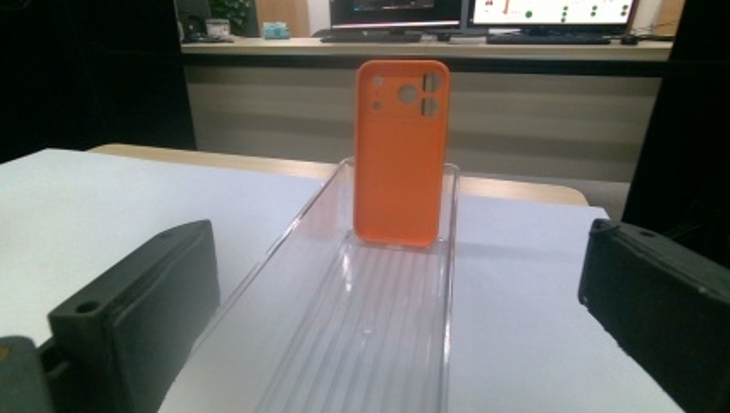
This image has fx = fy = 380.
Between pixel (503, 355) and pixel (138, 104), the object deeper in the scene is pixel (138, 104).
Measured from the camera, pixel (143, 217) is 0.393 m away.
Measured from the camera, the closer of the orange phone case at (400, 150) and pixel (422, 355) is pixel (422, 355).
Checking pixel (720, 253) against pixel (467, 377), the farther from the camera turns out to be pixel (720, 253).
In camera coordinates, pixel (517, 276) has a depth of 0.298 m.
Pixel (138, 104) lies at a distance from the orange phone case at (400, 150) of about 1.408 m.
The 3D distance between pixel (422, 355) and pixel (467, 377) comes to 0.029 m.
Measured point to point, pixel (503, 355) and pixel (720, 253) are 1.225 m apart.
